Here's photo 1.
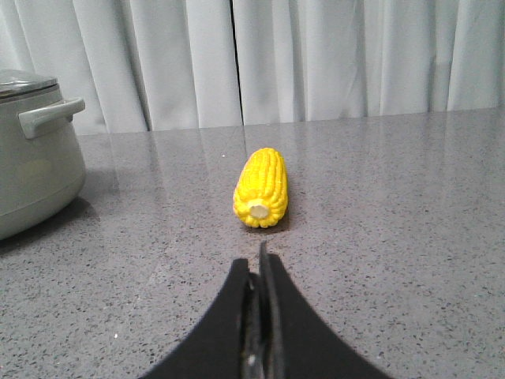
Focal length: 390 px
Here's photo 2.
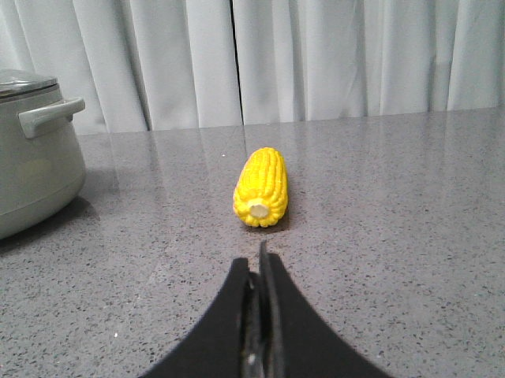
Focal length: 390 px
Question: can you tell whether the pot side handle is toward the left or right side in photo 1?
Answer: left

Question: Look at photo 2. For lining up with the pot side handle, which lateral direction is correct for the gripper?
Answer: left

